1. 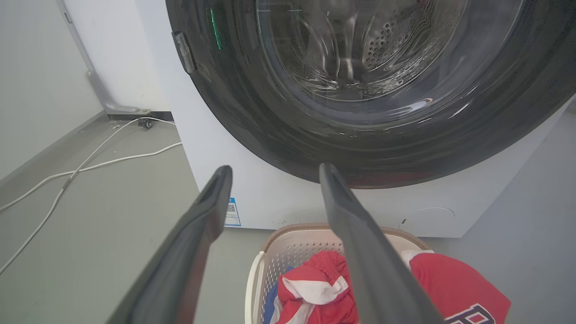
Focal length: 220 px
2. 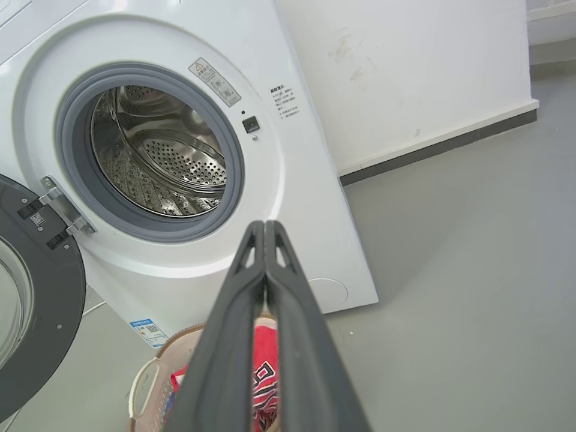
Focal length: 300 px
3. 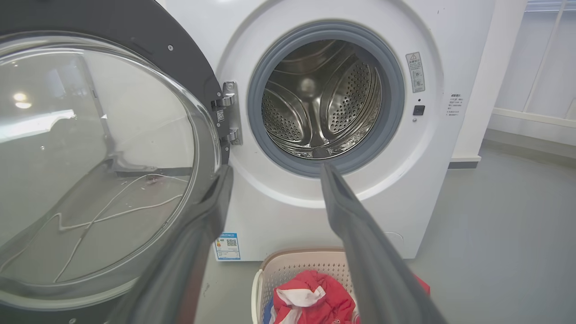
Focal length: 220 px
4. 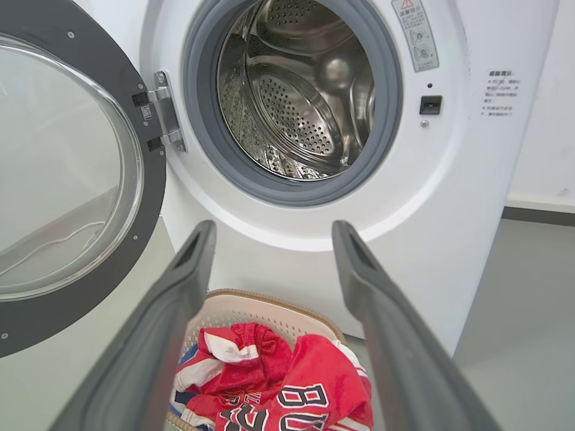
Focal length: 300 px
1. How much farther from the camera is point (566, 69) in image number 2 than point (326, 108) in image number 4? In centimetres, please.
43.2
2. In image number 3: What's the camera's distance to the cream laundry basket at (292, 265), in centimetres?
56.6
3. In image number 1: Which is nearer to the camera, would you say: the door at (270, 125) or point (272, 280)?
door at (270, 125)
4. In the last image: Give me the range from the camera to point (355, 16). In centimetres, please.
34.1
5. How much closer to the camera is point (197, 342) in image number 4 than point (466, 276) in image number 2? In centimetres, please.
12.6
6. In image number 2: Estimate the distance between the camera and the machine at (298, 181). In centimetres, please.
50.0
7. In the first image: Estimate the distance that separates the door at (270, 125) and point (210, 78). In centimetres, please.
10.1
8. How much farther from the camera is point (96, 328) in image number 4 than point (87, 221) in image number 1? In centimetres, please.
10.8
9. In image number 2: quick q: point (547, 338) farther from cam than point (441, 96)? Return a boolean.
False
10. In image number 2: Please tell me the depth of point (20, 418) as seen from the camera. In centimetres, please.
79.2
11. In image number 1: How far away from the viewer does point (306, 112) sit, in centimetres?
34.0
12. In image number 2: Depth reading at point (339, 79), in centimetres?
97.8
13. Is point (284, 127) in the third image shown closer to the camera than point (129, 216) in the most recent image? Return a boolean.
False
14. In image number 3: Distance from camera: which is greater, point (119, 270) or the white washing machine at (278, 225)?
white washing machine at (278, 225)
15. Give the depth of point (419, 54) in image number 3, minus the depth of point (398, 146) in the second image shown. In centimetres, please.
-66.1
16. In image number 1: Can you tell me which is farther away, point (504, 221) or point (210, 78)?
point (504, 221)
